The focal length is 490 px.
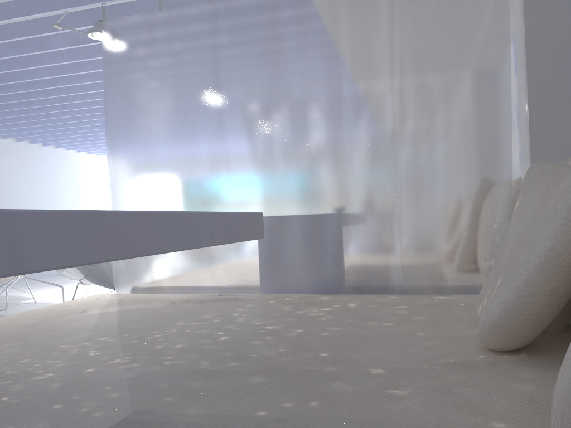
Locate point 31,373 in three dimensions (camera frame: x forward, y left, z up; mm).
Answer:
(1075, 552, -347)

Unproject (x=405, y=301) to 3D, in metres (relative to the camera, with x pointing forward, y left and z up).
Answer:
(1.85, -0.45, -0.33)

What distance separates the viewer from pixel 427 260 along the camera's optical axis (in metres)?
2.18

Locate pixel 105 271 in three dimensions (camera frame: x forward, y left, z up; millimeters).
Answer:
(3934, 1431, -455)

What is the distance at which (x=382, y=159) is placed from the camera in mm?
2226

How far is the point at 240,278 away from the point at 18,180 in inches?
347

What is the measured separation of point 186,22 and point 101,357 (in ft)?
6.12

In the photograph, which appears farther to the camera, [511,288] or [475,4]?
[475,4]

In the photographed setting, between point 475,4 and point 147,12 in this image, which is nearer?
point 475,4

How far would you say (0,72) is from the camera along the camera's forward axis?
17.7 ft

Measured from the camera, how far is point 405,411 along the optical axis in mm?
795

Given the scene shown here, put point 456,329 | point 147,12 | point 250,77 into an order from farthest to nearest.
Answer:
point 147,12, point 250,77, point 456,329

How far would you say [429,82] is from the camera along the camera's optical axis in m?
2.17

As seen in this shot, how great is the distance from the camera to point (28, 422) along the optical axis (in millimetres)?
837

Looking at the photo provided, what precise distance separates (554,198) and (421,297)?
0.92 meters

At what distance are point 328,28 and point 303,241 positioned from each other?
0.99 m

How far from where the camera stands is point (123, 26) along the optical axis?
258 centimetres

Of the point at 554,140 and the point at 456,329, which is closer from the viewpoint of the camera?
the point at 456,329

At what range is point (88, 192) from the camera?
11.6 meters

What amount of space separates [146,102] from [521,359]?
6.99 ft

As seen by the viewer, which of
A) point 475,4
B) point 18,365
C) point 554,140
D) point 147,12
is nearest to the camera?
point 18,365

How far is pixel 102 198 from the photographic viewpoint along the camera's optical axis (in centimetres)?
1211

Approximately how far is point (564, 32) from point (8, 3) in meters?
4.08
